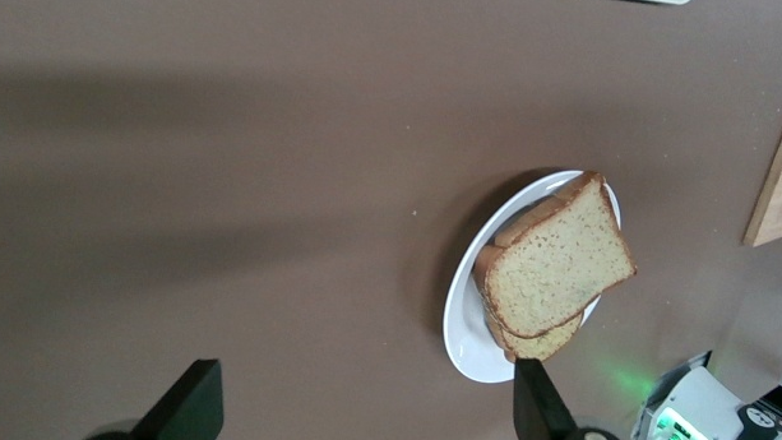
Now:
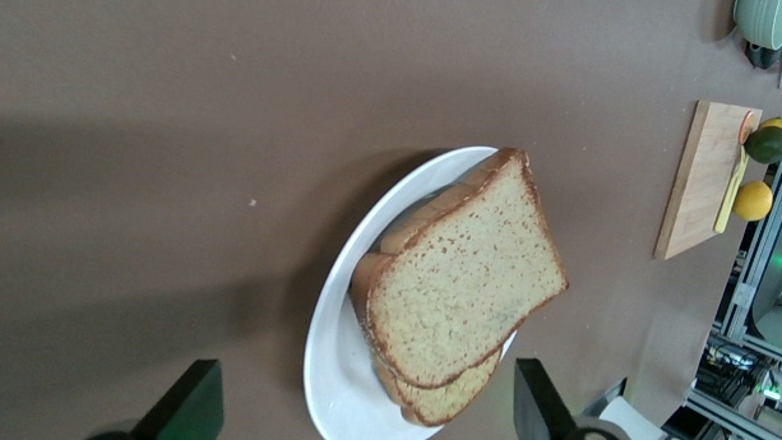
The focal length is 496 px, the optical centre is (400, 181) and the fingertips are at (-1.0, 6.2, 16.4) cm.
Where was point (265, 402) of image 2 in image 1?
[415, 340]
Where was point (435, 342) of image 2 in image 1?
[531, 307]
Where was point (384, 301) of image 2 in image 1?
[497, 278]
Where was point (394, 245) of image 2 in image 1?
[505, 241]
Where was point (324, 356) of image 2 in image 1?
[456, 312]
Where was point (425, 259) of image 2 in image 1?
[525, 251]
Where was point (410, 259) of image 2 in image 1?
[515, 251]
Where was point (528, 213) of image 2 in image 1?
[604, 219]
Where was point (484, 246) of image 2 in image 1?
[569, 243]
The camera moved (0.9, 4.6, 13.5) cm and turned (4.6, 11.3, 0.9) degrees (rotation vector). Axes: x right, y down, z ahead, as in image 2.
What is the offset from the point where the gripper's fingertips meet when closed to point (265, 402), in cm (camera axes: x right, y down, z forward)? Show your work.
Match in image 1: (415, 340)
Lens distortion: small
Corrected for the turn = (415, 340) rotated by (-4.6, -11.3, -0.9) degrees = (318, 388)
Parallax in x = 318 - 265 = 53 px
Pixels from centre = 318 - 400 = -82 px
Depth = (focal length * move right - pixels from centre * move ahead) / parallax = (496 * 0.9 - (-82) * 13.5) / 53 = (446.4 - (-1107)) / 53 = 1553.4 / 53 = 29.3 cm
Right of the camera = (x - centre x) * depth / focal length = (265 - 400) * 29.3 / 496 = -8.0 cm
Down from the camera = (y - centre y) * depth / focal length = (402 - 181) * 29.3 / 496 = 13.1 cm
Offset = (right, down, depth) - fingertips = (-8.0, 13.1, 29.3) - (-1.0, 6.2, 16.4) = (-7.0, 6.9, 12.9) cm
Between the fingers? no
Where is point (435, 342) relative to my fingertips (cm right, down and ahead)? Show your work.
Match in image 1: (531, 307)
Lens distortion: small
Corrected for the turn = (531, 307) rotated by (-4.6, -11.3, -0.9) degrees = (434, 344)
Parallax in y = 344 - 342 = 2 px, too small to triangulate
Depth ≈ 29.5 cm
Right of the camera = (x - centre x) * depth / focal length = (435 - 400) * 29.5 / 496 = 2.1 cm
Down from the camera = (y - centre y) * depth / focal length = (342 - 181) * 29.5 / 496 = 9.6 cm
Offset = (right, down, depth) - fingertips = (2.1, 9.6, 29.5) - (-1.0, 6.2, 16.4) = (3.1, 3.4, 13.1) cm
Between the fingers? no
